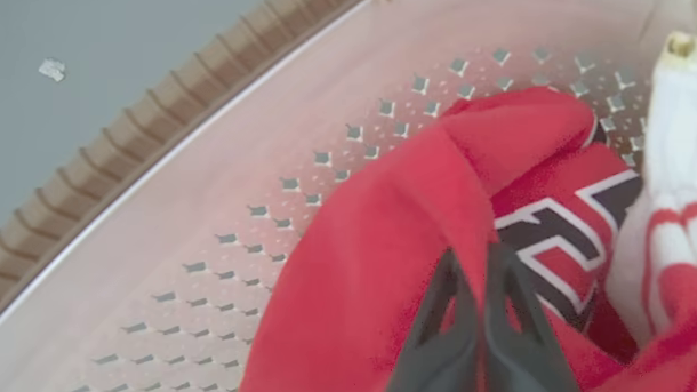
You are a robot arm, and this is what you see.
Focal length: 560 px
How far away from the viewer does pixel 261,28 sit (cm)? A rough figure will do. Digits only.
15

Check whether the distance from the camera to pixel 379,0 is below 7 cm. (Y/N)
N

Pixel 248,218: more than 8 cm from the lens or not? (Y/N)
Y

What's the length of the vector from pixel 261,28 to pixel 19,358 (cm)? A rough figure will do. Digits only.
12

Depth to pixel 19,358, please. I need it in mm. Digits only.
180

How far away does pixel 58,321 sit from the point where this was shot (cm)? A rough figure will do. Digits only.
18

